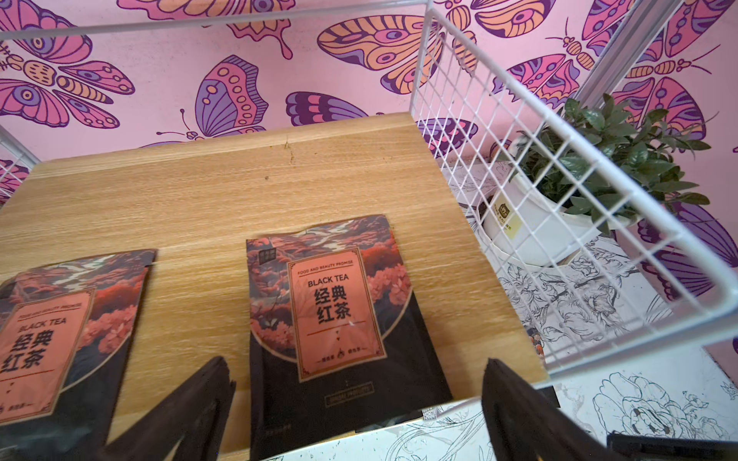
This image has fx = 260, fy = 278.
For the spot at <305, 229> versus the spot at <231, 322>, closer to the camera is the spot at <231, 322>.
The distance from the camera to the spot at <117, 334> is 116 millimeters.
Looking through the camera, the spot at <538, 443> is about 67 millimeters away.
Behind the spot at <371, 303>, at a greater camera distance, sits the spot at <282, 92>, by 302 millimeters.
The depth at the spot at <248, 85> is 408 millimeters.
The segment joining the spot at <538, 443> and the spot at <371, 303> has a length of 69 millimeters.
